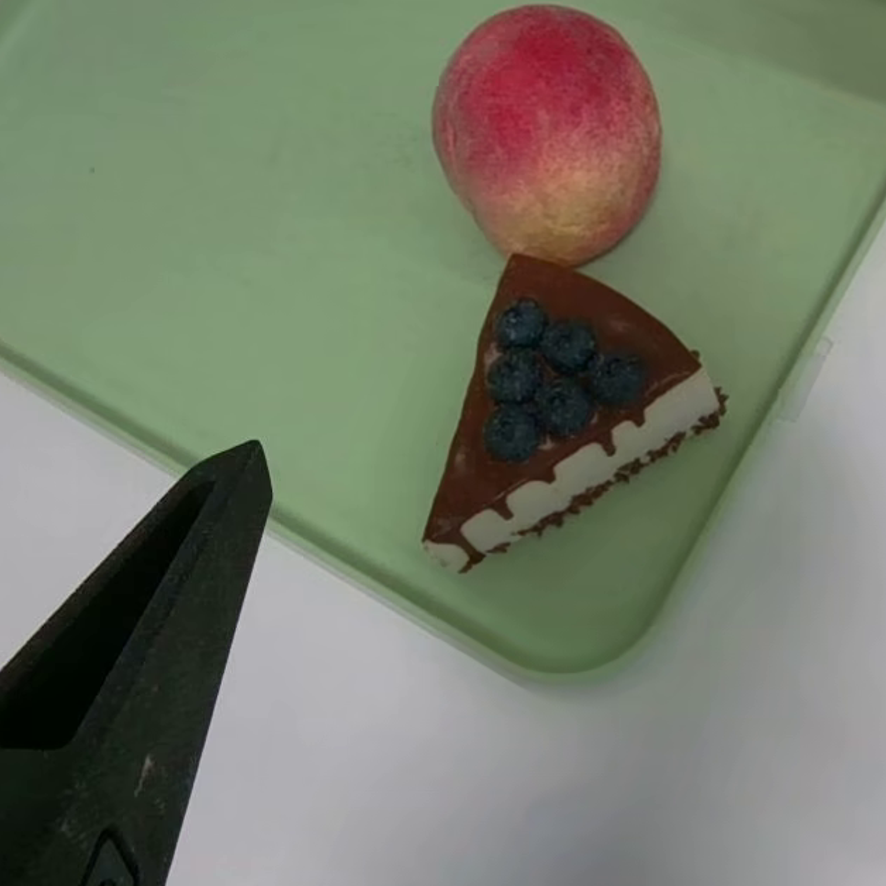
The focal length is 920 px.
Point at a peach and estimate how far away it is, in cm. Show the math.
Pixel: (545, 96)
Endpoints: (450, 183), (651, 83)
Size in pixels = √((651 - 450)² + (183 - 83)²) = 225 px
Physical size ≈ 6.7 cm
Distance = focal length · physical size / size in pixels = 920 · 6.7 / 225 = 27.4 cm
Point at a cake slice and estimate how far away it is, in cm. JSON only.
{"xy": [594, 392], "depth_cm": 25.1}
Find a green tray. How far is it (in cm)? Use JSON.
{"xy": [155, 209], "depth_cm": 35.7}
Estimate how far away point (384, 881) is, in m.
0.275
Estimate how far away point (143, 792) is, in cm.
8.2
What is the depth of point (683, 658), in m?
0.276
